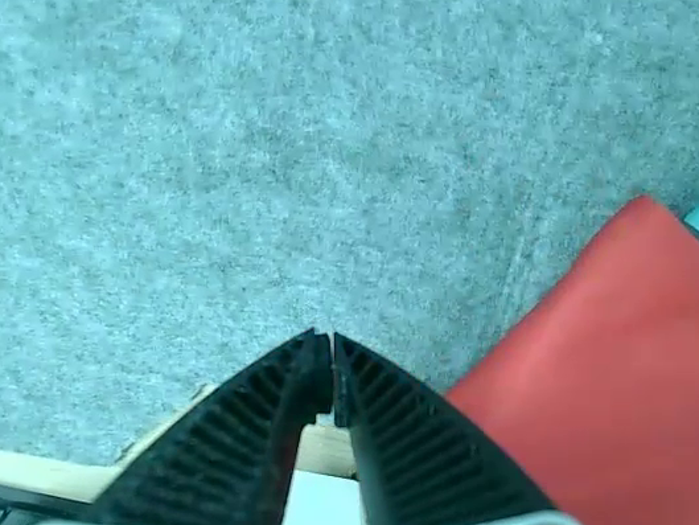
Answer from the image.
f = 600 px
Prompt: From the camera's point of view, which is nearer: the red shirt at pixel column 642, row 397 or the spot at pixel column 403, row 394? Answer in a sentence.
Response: Of the red shirt at pixel column 642, row 397 and the spot at pixel column 403, row 394, the one in front from the camera's view is the spot at pixel column 403, row 394.

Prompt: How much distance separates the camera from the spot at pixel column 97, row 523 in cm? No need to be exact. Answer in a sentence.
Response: The image puts the spot at pixel column 97, row 523 at a depth of 8 centimeters.

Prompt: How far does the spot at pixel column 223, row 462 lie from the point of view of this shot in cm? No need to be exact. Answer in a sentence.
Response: In camera coordinates, the spot at pixel column 223, row 462 has a depth of 9 centimeters.

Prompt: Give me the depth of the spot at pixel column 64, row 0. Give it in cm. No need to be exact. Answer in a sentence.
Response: The camera is separated from the spot at pixel column 64, row 0 by 22 centimeters.

